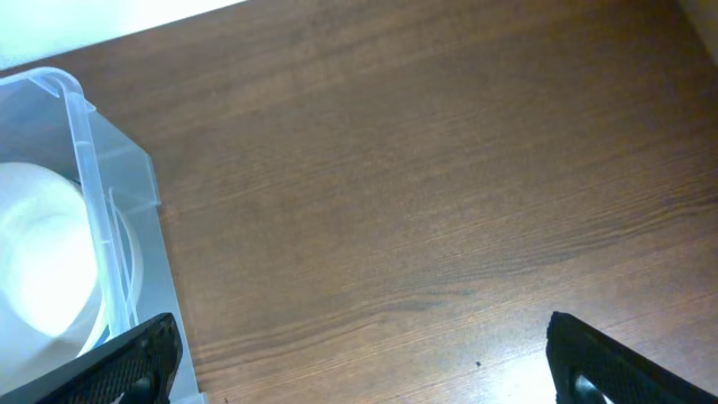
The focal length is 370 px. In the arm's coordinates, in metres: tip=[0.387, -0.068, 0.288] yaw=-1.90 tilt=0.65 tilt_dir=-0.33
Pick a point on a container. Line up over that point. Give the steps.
Container: at (58, 136)
Where the gripper would land: (357, 296)
Gap right in the image ≈ -0.284 m
Gap up in the image ≈ 0.148 m
Image right, in the arm's axes = (cos(yaw), sin(yaw)) = (cos(-1.90), sin(-1.90)) = (-0.323, -0.946)
Image up, in the arm's axes = (-sin(yaw), cos(yaw)) = (0.946, -0.323)
Move = gap right × image right + gap up × image up = -0.284 × (-0.323, -0.946) + 0.148 × (0.946, -0.323) = (0.232, 0.221) m
Target = tip + move = (0.387, -0.068) + (0.232, 0.221) = (0.619, 0.153) m
Distance to move = √(0.232² + 0.221²) = 0.320 m
Lined up already (within 0.02 m)? 0.320 ≥ 0.02, so no
